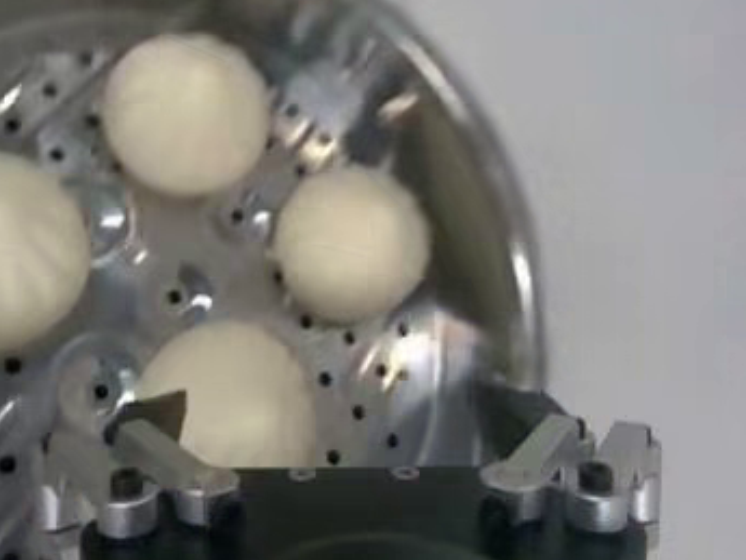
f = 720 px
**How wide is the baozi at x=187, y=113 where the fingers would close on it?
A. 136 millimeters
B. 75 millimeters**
B. 75 millimeters

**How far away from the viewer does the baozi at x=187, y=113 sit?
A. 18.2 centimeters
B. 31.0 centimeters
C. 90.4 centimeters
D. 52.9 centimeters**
B. 31.0 centimeters

